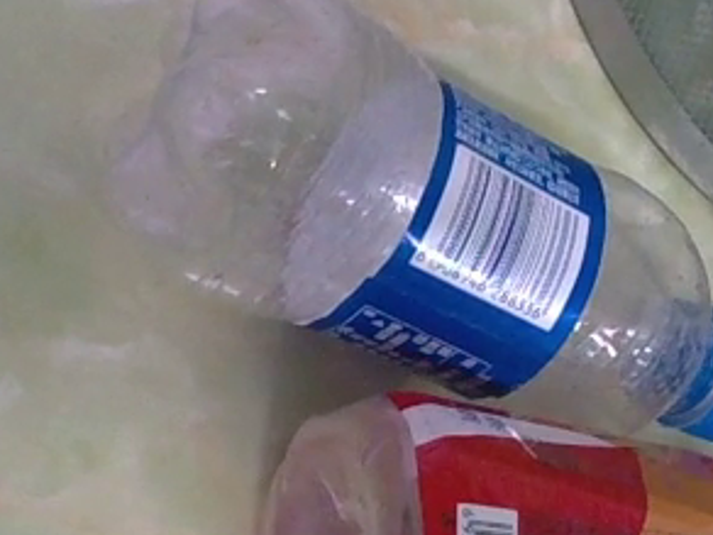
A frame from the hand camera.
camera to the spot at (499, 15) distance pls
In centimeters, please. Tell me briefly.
The estimated depth of the spot at (499, 15) from the camera is 26.7 centimeters.
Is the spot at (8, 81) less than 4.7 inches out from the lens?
No.
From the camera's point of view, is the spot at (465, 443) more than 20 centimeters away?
No.
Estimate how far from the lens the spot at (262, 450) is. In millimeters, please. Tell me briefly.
Along the camera's viewing axis, the spot at (262, 450) is 204 millimeters out.
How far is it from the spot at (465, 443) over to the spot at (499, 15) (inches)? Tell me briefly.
Between the spot at (465, 443) and the spot at (499, 15), the distance is 5.8 inches.
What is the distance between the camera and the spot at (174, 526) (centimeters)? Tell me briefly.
The estimated depth of the spot at (174, 526) from the camera is 19.3 centimeters.
